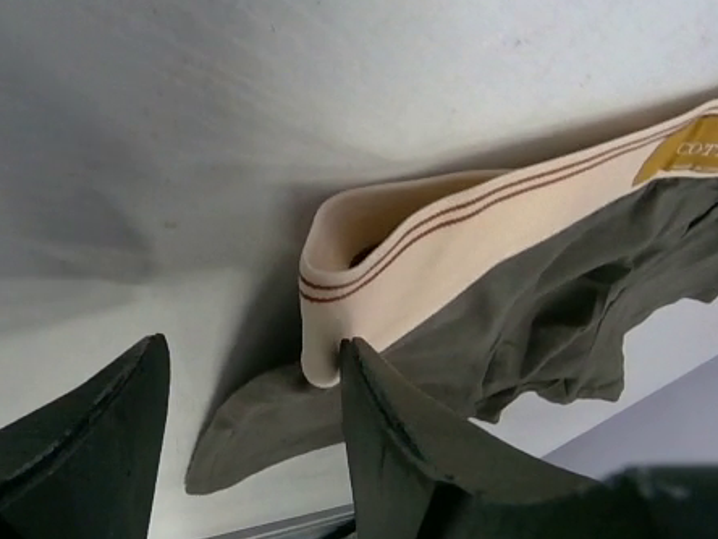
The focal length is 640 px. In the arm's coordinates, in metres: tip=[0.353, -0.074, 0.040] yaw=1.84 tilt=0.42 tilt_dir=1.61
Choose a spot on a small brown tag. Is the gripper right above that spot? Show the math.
Small brown tag: pixel (713, 144)
Where the gripper would land: (217, 258)
Offset right in the image ≈ 0.164 m
Offset up in the image ≈ -0.013 m, ignoring height (the point only appears above the landing spot because of the viewpoint)
Image right, in the arm's axes = (cos(yaw), sin(yaw)) = (cos(1.84), sin(1.84)) = (-0.266, 0.964)
Image up, in the arm's axes = (-sin(yaw), cos(yaw)) = (-0.964, -0.266)
Move = offset right * image right + offset up * image up = 0.164 * (-0.266, 0.964) + (-0.013) * (-0.964, -0.266) = (-0.031, 0.162) m
New position = tip + move = (0.353, -0.074) + (-0.031, 0.162) = (0.322, 0.088) m
Distance to move = sqrt((-0.031)^2 + 0.162^2) = 0.165 m
Lined up (within 0.02 m)? 0.165 >= 0.02, so no
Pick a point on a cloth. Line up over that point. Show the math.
Cloth: pixel (498, 284)
Where the gripper would land: (217, 258)
Offset right in the image ≈ 0.097 m
Offset up in the image ≈ -0.056 m
Image right, in the arm's axes = (cos(yaw), sin(yaw)) = (cos(1.84), sin(1.84)) = (-0.266, 0.964)
Image up, in the arm's axes = (-sin(yaw), cos(yaw)) = (-0.964, -0.266)
Move = offset right * image right + offset up * image up = 0.097 * (-0.266, 0.964) + (-0.056) * (-0.964, -0.266) = (0.028, 0.108) m
New position = tip + move = (0.353, -0.074) + (0.028, 0.108) = (0.381, 0.034) m
Distance to move = sqrt(0.028^2 + 0.108^2) = 0.112 m
Already lined up (within 0.02 m)? 0.112 >= 0.02, so no
